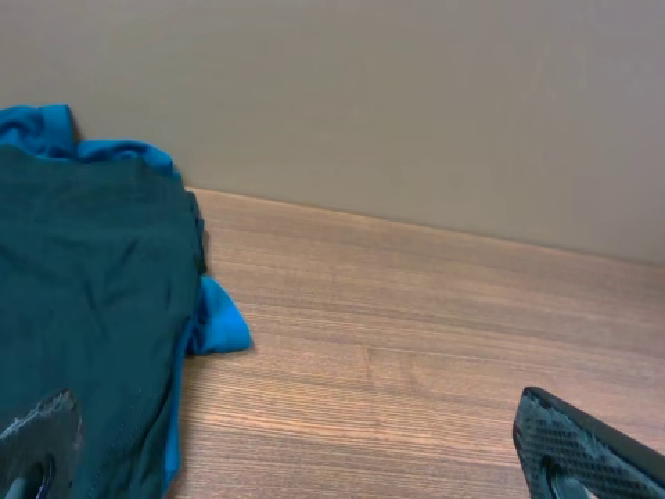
From the camera's point of view, how much farther is pixel column 441, row 319 than pixel column 448, row 442? Answer in a sentence.

Seen from the camera, pixel column 441, row 319 lies further off than pixel column 448, row 442 by about 13.6 cm.

From the camera's point of view, how much farther is pixel column 543, row 211 than pixel column 299, row 279? Answer in a sentence.

Seen from the camera, pixel column 543, row 211 lies further off than pixel column 299, row 279 by about 18.8 cm.

From the camera's point of view, how much farther is pixel column 196, row 297 than pixel column 337, row 477? Answer in a sentence.

Seen from the camera, pixel column 196, row 297 lies further off than pixel column 337, row 477 by about 6.8 cm.

Taking 100 cm as the threshold, is pixel column 500, row 257 beyond it from the camera?

Nope.

need distance pixel column 441, row 319 to pixel column 448, row 442
Answer in a sentence.

Measured in 3D, the distance from pixel column 441, row 319 to pixel column 448, row 442 is 15.3 cm.

